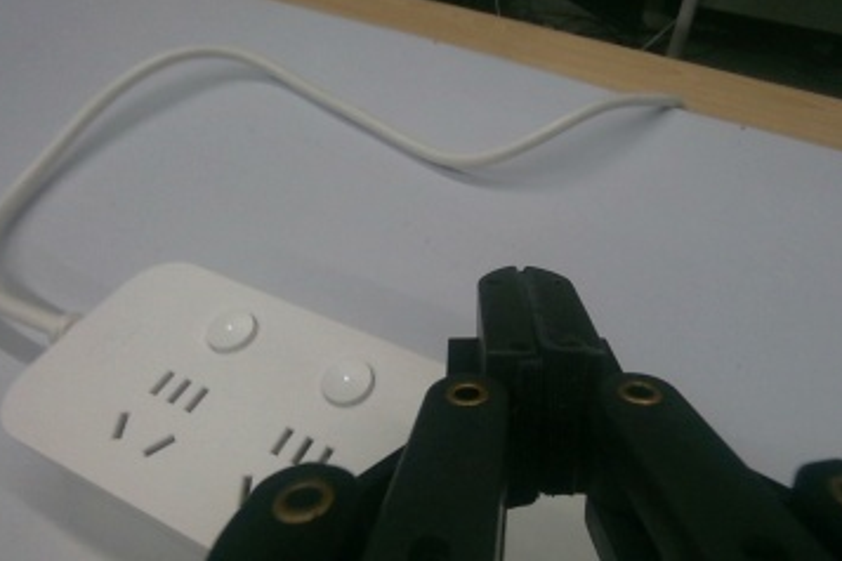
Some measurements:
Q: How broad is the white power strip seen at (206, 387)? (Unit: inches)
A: 2.7 inches
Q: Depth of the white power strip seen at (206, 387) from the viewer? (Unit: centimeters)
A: 14.5 centimeters
